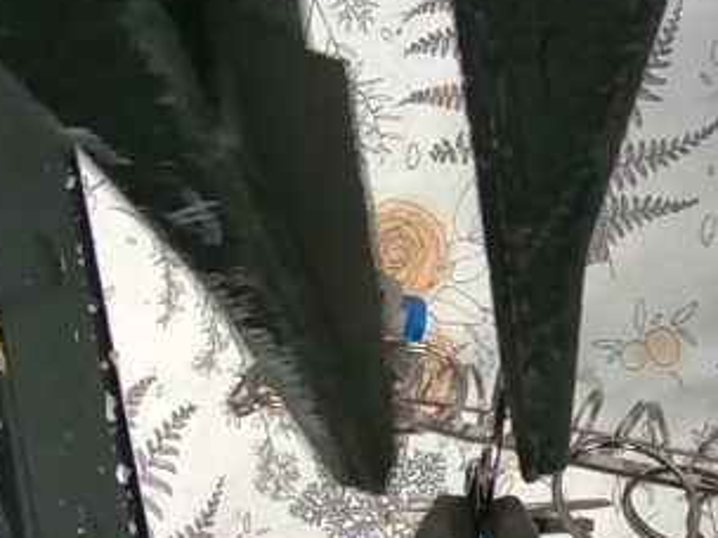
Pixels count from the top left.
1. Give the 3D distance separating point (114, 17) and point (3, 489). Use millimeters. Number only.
350
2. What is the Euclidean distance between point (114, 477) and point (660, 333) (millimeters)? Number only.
206
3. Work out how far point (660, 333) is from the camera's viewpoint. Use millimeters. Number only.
330
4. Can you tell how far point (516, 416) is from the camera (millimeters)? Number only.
120
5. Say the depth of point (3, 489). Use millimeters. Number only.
399
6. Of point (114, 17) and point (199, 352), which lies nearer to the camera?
point (114, 17)
